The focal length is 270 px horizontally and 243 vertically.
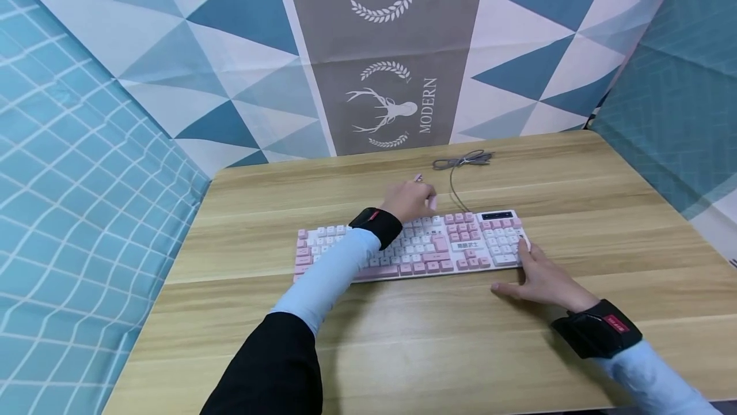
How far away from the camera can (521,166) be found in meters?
0.62

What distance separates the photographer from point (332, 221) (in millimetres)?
567

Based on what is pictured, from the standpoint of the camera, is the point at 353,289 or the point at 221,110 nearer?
the point at 353,289

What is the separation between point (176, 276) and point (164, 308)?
0.212 ft

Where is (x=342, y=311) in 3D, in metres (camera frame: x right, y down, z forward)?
(-0.055, 0.195, 0.451)

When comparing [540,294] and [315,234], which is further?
[315,234]

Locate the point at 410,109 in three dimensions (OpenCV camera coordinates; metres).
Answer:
(0.081, -0.246, 0.605)

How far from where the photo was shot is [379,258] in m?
0.48

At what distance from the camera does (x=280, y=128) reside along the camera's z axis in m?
0.63

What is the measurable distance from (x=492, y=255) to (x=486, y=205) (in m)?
0.13

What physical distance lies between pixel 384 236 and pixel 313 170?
1.184 feet

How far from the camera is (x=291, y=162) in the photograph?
28.27 inches

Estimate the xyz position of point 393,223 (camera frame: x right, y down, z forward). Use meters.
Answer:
(0.028, 0.028, 0.413)

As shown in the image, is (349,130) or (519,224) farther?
(349,130)

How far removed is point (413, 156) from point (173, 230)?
1.920ft

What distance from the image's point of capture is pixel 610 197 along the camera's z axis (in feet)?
1.77

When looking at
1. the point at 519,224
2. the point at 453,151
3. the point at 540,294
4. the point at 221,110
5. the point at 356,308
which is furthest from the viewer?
the point at 453,151

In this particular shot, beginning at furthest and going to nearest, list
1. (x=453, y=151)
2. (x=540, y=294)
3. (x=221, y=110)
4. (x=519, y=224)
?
(x=453, y=151), (x=221, y=110), (x=519, y=224), (x=540, y=294)

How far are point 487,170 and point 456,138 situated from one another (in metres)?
0.13

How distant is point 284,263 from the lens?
512 mm

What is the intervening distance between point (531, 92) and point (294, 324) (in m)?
0.66

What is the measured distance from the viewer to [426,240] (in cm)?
49.8

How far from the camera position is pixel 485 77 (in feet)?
1.80
